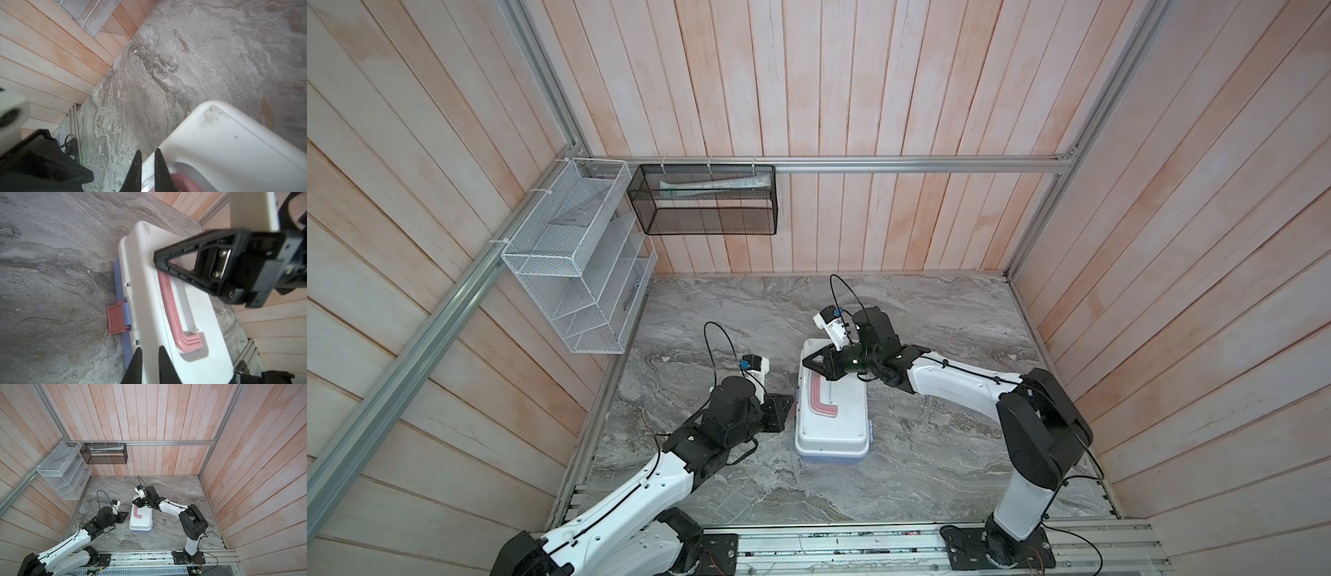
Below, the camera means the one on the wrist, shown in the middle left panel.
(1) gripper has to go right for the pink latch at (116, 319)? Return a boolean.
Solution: false
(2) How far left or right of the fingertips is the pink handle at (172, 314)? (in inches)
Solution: right by 1.1 in
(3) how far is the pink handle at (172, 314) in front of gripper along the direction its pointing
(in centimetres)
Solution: 4.6 cm
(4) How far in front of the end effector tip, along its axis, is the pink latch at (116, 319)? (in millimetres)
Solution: 87 mm
